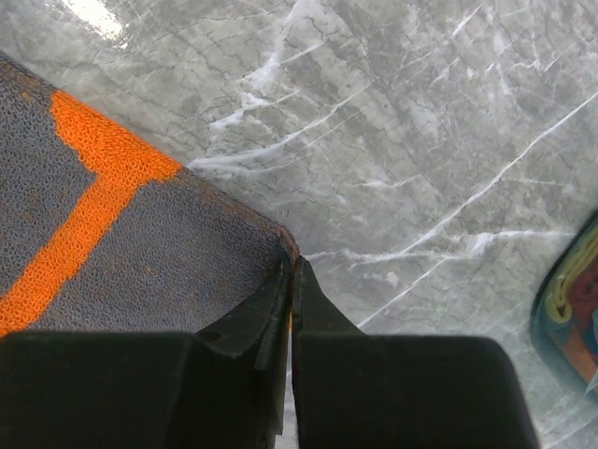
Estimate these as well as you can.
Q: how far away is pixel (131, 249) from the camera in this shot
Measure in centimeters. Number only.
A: 12.9
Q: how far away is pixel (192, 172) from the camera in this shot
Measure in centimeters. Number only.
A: 13.0
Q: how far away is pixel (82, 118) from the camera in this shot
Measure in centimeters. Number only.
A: 11.2
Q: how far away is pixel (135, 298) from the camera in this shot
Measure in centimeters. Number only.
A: 13.6
